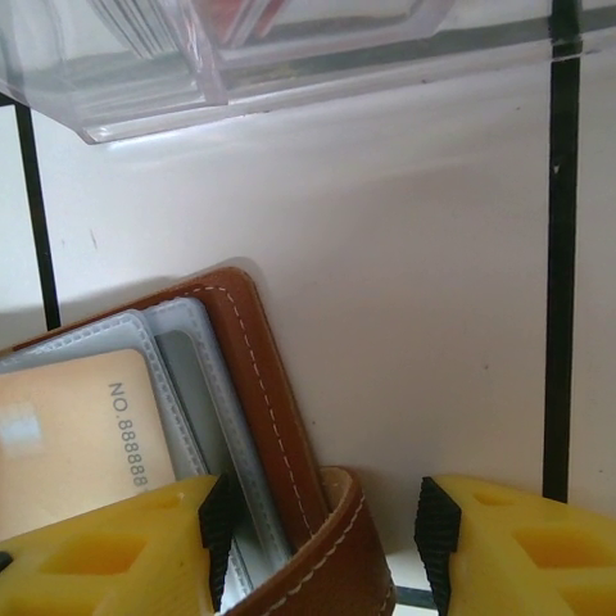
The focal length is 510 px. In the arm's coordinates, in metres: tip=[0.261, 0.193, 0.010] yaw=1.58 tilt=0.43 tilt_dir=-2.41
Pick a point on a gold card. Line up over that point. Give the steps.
Gold card: pixel (17, 452)
Where the gripper would land: (329, 500)
Gap right in the image ≈ -0.060 m
Gap up in the image ≈ 0.009 m
Image right, in the arm's axes = (cos(yaw), sin(yaw)) = (cos(1.58), sin(1.58)) = (-0.009, 1.000)
Image up, in the arm's axes = (-sin(yaw), cos(yaw)) = (-1.000, -0.009)
Move = gap right × image right + gap up × image up = -0.060 × (-0.009, 1.000) + 0.009 × (-1.000, -0.009) = (-0.008, -0.060) m
Goal = tip + move = (0.261, 0.193) + (-0.008, -0.060) = (0.253, 0.133) m
Distance to move = √((-0.008)² + (-0.060)²) = 0.061 m
Lined up before the move (within 0.02 m)? 0.061 ≥ 0.02, so no
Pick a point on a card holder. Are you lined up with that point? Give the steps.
Card holder: pixel (336, 574)
Where the gripper would land: (329, 500)
Gap right in the image ≈ 0.005 m
Gap up in the image ≈ -0.005 m
Image right, in the arm's axes = (cos(yaw), sin(yaw)) = (cos(1.58), sin(1.58)) = (-0.009, 1.000)
Image up, in the arm's axes = (-sin(yaw), cos(yaw)) = (-1.000, -0.009)
Move = gap right × image right + gap up × image up = 0.005 × (-0.009, 1.000) + (-0.005) × (-1.000, -0.009) = (0.005, 0.005) m
Goal = tip + move = (0.261, 0.193) + (0.005, 0.005) = (0.266, 0.198) m
Distance to move = √(0.005² + 0.005²) = 0.007 m
Lined up (within 0.02 m)? 0.007 < 0.02, so yes
